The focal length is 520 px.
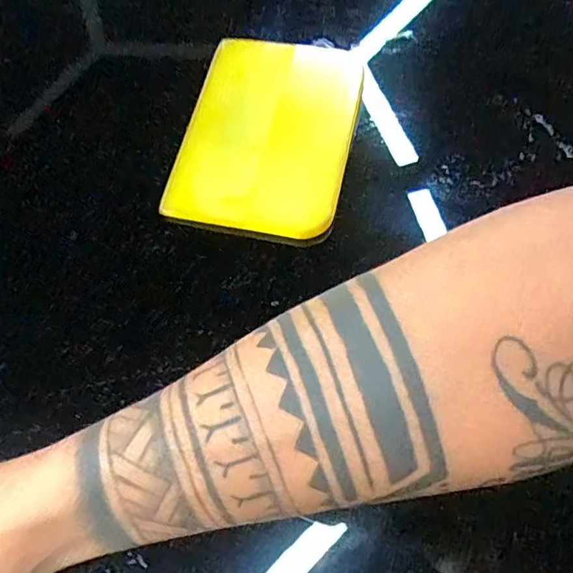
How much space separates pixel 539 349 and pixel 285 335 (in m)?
0.070

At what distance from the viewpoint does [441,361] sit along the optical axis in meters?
0.136

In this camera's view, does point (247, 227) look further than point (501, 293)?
Yes

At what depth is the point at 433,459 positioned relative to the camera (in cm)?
14.0

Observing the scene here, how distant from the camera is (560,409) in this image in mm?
137

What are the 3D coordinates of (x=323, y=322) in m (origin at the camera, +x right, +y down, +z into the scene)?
(0.011, 0.011, 0.153)

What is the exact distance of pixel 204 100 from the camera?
0.246m

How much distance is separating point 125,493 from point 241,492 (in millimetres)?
32

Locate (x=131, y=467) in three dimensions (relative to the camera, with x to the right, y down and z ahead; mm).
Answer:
(-43, 50, 143)

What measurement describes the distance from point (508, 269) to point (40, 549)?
0.150 metres

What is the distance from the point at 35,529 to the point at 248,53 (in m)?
0.214

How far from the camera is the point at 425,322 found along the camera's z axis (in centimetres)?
14.0

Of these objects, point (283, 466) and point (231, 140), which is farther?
point (231, 140)

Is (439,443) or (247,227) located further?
(247,227)

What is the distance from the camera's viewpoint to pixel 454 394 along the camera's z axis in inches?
5.31

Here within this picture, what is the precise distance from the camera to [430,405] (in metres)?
0.136

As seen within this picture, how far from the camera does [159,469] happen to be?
14.3 centimetres

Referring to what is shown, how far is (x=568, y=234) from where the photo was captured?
0.141 meters

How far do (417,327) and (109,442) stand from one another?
3.62 inches

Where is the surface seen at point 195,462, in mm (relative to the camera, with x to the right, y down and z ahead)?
(-25, 49, 143)

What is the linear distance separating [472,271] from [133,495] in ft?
0.369
